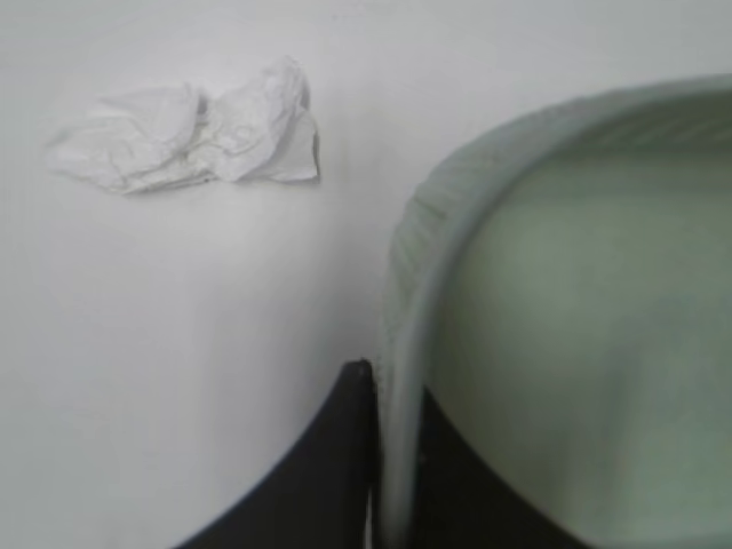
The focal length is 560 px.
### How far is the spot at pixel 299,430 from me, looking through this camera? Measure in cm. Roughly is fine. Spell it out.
Twenty-five centimetres

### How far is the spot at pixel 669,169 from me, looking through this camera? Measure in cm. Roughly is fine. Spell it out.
Seventeen centimetres

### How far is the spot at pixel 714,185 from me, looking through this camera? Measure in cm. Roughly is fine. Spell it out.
Seventeen centimetres

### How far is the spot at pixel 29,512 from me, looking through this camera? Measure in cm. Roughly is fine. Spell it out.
Twenty-four centimetres

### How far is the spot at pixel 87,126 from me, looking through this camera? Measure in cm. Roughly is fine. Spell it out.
Twenty-one centimetres

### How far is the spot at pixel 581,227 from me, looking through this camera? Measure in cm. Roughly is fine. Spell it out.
Seventeen centimetres

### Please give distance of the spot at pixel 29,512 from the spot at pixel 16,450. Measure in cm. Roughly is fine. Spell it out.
Three centimetres

